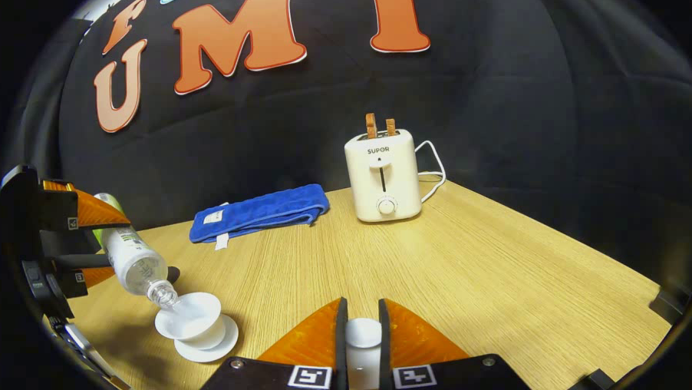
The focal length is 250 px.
The z-distance from the camera to the spot at (495,107) is 56.5 centimetres.
The z-distance from the camera to the cream toaster located at (382,176) is 43.0 centimetres.
The range offset of the folded blue towel located at (261,212) beyond the white teacup lid located at (364,337) is 48.3 centimetres.
From the cream toaster located at (382,176) to the wooden table located at (480,272) it is 24.9 centimetres.
The wooden table located at (480,272) lies at roughly 25.3 centimetres from the camera.
The folded blue towel located at (261,212) lies at a distance from the spot at (301,339) of about 52.9 centimetres.
The white teacup lid located at (364,337) lies at a distance from the spot at (416,255) of about 24.4 centimetres.
